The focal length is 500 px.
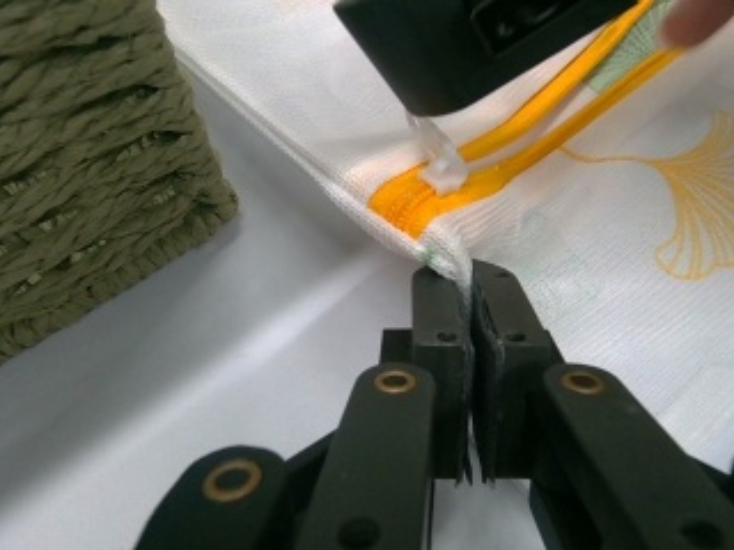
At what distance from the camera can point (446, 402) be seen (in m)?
0.065

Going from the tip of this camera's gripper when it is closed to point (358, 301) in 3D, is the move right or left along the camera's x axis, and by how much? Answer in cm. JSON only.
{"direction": "left", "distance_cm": 2.1}

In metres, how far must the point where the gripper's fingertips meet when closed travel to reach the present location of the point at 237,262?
0.051

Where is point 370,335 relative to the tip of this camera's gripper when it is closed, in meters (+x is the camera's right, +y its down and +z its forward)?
(-0.018, 0.006, 0.000)

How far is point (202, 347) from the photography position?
0.111 meters

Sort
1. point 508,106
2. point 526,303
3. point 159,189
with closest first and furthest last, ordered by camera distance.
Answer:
point 526,303 → point 159,189 → point 508,106

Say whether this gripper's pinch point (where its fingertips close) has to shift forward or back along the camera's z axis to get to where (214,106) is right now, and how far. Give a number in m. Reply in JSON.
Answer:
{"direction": "forward", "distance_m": 0.025}

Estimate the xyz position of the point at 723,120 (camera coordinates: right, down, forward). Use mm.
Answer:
(108, -47, 141)

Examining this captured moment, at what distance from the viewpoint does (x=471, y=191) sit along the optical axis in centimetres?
11.3

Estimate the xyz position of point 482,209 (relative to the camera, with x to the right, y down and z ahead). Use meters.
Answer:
(0.026, -0.015, 0.112)

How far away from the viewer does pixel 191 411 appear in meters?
0.105

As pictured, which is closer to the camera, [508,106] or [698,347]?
[698,347]

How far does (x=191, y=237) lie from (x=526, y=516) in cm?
9.3

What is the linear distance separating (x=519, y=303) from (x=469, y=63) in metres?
0.038

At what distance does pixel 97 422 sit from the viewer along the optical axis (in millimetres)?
104

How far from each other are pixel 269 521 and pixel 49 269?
78mm

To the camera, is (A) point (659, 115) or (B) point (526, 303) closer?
(B) point (526, 303)

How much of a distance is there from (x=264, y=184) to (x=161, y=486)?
0.073 meters

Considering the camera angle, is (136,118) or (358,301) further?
(358,301)

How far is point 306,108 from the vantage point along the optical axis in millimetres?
133

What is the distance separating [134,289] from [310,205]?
0.045 metres

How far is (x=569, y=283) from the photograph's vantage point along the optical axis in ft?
0.358

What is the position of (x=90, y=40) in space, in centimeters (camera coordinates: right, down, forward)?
(-3.9, -3.3, 7.3)

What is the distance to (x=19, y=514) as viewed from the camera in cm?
9.7

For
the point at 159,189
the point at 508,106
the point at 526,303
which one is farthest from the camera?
the point at 508,106

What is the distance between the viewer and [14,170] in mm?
81

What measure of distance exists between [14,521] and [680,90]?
19.6 cm
